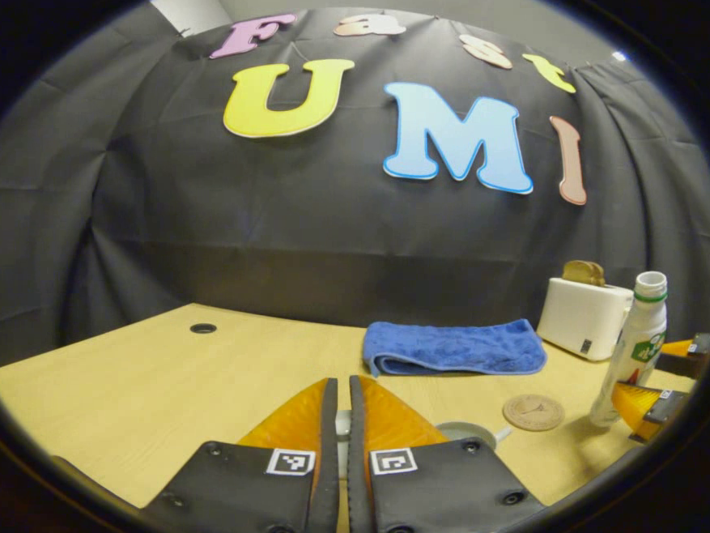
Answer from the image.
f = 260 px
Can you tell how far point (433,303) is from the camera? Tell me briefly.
From where the picture was taken, point (433,303) is about 66 cm away.
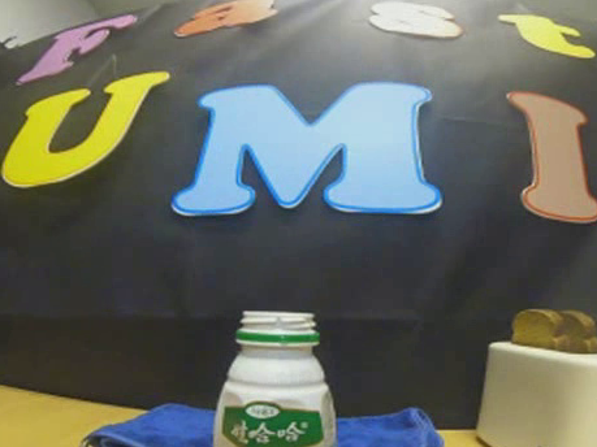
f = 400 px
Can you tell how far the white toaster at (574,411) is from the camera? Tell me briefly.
From where the picture was taken, the white toaster at (574,411) is about 24 cm away.
